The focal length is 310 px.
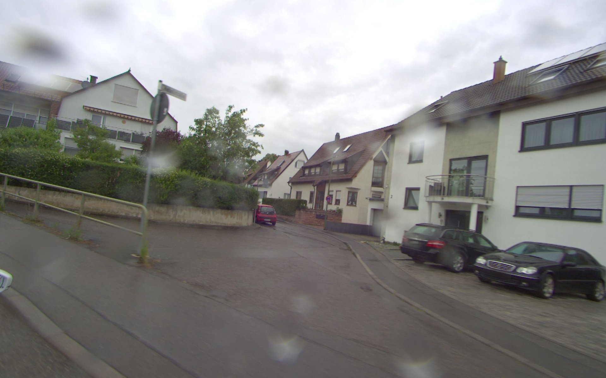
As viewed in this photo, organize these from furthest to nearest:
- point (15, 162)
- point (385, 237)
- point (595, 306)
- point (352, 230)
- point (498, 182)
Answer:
point (352, 230) → point (385, 237) → point (498, 182) → point (15, 162) → point (595, 306)

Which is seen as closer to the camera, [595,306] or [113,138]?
[595,306]

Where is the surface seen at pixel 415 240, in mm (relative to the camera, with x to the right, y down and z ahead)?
(3906, 1476, 10984)

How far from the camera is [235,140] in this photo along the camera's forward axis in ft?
60.6

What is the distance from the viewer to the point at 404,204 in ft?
63.1

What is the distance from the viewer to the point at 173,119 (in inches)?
1204

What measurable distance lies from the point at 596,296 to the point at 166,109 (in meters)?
12.1

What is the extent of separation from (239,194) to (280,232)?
4134mm

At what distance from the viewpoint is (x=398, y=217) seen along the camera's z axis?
64.1ft

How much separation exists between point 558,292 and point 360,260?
18.5ft

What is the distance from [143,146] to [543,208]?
25587mm

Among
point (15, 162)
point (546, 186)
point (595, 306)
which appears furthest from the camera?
point (546, 186)

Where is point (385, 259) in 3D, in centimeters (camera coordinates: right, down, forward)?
(312, 232, 1205)

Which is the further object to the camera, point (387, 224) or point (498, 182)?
point (387, 224)

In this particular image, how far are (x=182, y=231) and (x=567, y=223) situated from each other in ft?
48.6

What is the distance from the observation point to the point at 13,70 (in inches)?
1179

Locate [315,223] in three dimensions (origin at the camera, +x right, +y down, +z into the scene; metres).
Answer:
(1.09, 2.38, 29.47)

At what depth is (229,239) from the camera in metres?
12.4

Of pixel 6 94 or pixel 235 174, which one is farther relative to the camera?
pixel 6 94

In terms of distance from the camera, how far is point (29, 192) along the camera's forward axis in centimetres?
1173

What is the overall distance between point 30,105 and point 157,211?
25.4 metres

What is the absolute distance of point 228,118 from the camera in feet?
59.1

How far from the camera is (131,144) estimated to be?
27532 millimetres
